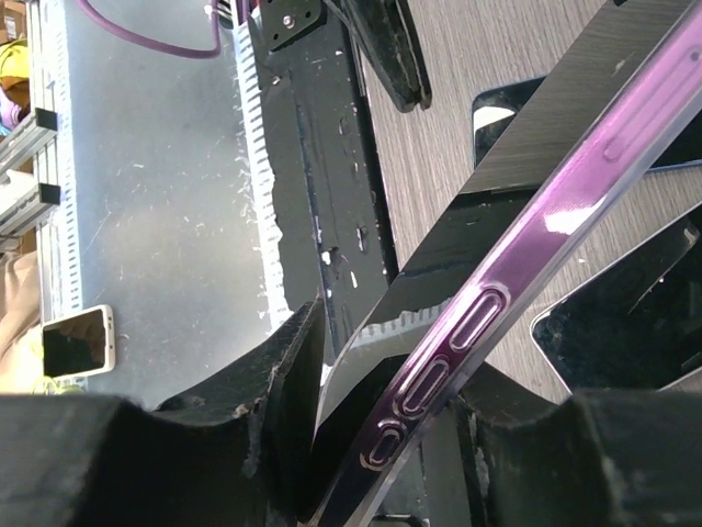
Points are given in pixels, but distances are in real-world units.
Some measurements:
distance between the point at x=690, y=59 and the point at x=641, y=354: 235 mm.
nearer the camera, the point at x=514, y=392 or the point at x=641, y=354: The point at x=514, y=392.
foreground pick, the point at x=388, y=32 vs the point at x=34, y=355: The point at x=388, y=32.
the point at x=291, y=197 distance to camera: 427 mm.
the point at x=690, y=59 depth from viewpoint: 65 mm.
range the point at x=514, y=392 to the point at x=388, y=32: 78 mm.
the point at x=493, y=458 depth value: 54 mm.
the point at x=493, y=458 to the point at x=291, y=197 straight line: 388 mm.
